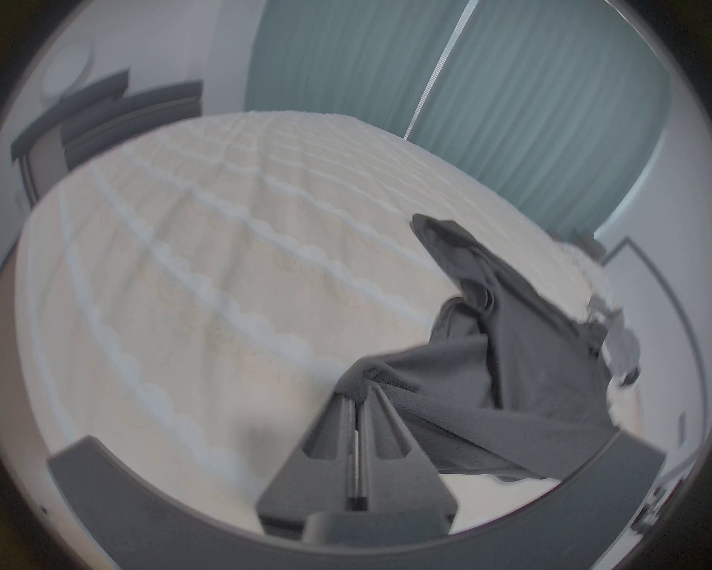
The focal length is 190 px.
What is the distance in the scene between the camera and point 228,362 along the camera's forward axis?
0.095 metres

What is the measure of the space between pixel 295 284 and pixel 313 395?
78mm

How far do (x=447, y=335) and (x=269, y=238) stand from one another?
173mm

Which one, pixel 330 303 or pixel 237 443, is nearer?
pixel 237 443

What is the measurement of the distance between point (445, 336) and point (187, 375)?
0.183 m

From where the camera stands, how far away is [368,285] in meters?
0.161

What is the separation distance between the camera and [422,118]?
102.4 centimetres

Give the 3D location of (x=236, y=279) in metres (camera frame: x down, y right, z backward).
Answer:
(-0.003, -0.085, -0.126)

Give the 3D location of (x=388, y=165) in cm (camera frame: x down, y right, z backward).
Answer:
(-28.0, 8.0, -40.5)

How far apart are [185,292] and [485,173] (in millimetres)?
1632

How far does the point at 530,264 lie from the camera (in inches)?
13.98

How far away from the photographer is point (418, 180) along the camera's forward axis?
406 millimetres

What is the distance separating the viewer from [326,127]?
0.523m

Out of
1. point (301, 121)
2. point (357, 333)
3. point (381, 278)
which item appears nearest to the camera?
point (357, 333)

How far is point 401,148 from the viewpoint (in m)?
0.640

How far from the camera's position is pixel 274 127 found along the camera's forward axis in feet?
1.215

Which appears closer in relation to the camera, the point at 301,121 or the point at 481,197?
the point at 301,121

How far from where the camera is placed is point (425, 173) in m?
0.485

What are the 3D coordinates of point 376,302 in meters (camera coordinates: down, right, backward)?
(0.014, 0.018, -0.153)

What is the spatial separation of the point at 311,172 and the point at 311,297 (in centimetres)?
21.4

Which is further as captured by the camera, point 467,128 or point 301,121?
point 467,128

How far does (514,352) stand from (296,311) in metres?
0.206

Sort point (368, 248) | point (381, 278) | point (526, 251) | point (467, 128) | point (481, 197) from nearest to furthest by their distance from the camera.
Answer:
point (381, 278)
point (368, 248)
point (526, 251)
point (481, 197)
point (467, 128)
